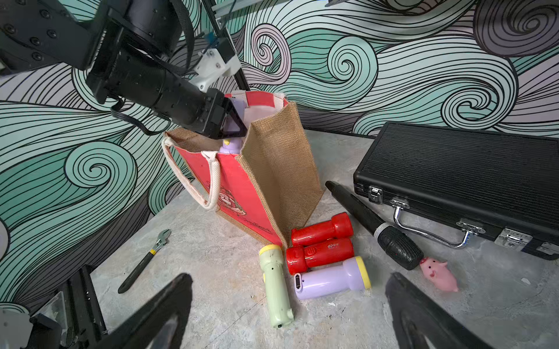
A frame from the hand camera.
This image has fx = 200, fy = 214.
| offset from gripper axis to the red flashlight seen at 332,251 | 86 mm right, 191 mm down |
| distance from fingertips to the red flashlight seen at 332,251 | 288 mm |
